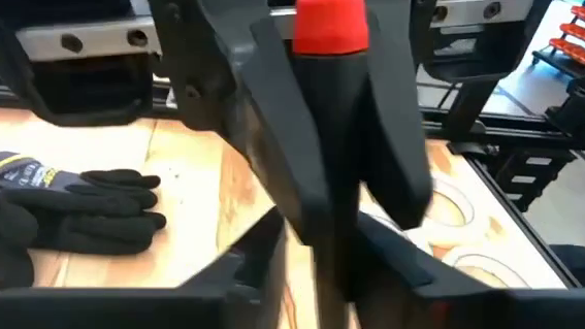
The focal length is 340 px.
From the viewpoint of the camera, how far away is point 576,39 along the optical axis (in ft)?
10.369

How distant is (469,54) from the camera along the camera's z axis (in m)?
0.139

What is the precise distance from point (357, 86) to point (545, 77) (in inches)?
161.31

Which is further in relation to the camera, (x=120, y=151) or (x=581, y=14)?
(x=581, y=14)

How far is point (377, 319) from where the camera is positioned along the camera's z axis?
0.249 ft

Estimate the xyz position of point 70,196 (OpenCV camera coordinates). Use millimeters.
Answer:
(-194, 28, 287)

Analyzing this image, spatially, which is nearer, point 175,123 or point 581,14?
point 175,123

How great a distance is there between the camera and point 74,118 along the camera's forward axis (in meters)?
0.116

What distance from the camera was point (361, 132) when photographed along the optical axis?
6.5 centimetres

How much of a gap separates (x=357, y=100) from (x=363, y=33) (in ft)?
0.040

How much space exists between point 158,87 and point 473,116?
479 millimetres

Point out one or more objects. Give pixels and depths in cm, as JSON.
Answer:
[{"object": "black glove", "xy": [63, 216], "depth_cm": 28.4}]

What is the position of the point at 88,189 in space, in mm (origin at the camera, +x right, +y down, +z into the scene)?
(-185, 22, 297)

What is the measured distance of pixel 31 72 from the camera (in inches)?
4.14

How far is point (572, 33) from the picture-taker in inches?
126.09

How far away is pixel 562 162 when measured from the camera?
58.8cm

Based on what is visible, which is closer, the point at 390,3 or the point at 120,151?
the point at 390,3

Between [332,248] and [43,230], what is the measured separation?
11.73 inches
